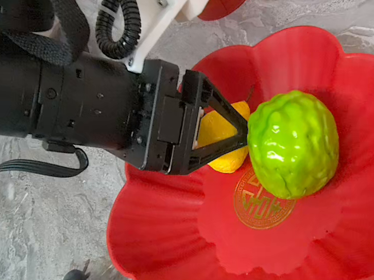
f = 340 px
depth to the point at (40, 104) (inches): 8
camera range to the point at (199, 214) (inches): 12
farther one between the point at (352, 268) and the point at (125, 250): point at (125, 250)
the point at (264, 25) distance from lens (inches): 16
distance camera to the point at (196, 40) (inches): 18
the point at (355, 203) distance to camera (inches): 9
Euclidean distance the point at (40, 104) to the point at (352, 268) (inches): 8
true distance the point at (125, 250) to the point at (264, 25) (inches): 11
